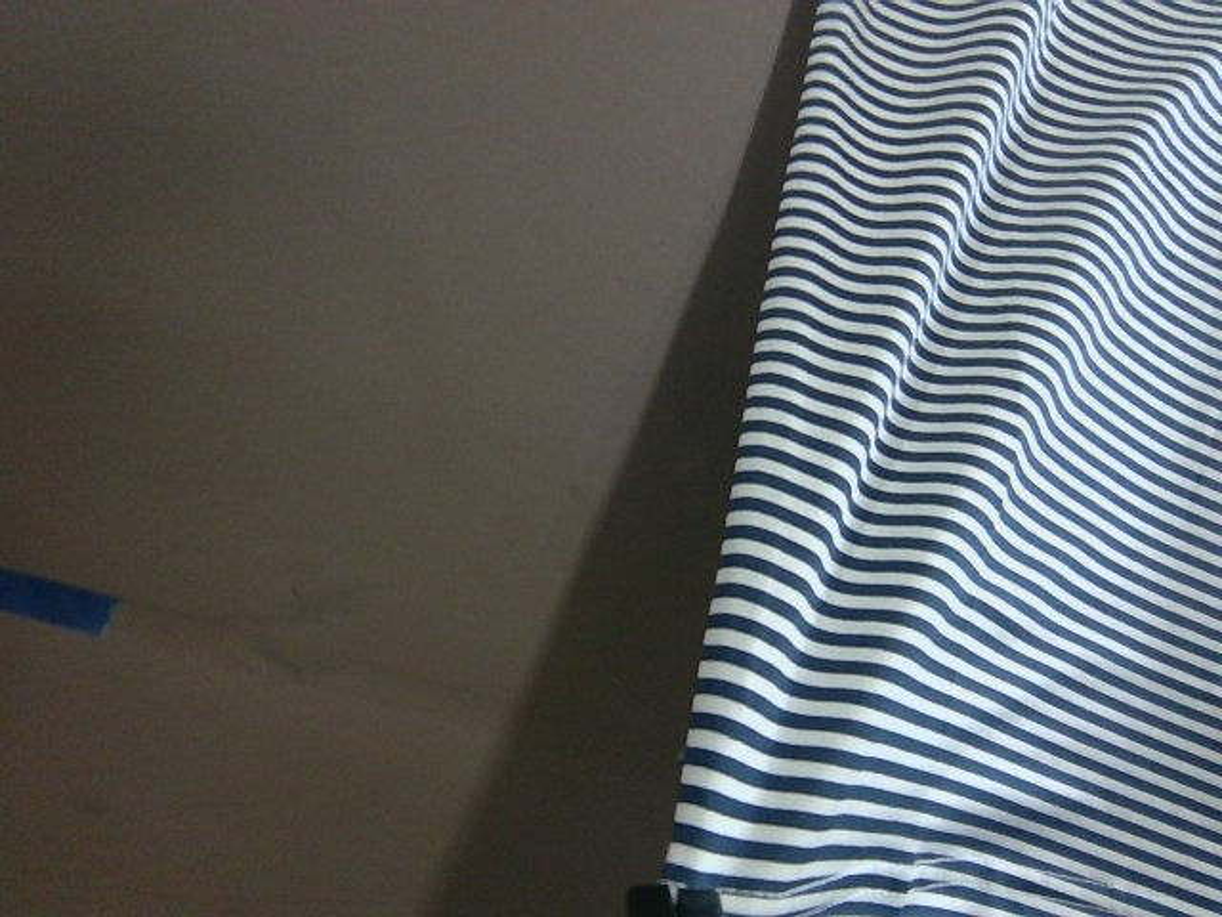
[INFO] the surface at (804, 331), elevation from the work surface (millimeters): 25
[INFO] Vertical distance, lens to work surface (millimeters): 228
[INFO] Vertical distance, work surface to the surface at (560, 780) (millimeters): 0
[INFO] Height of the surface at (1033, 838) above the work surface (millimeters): 22
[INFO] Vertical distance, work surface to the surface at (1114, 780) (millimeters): 16
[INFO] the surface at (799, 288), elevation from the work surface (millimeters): 22
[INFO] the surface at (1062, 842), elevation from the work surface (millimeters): 21
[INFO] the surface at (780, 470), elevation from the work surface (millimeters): 34
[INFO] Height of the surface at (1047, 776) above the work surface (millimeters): 18
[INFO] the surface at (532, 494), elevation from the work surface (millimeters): 0
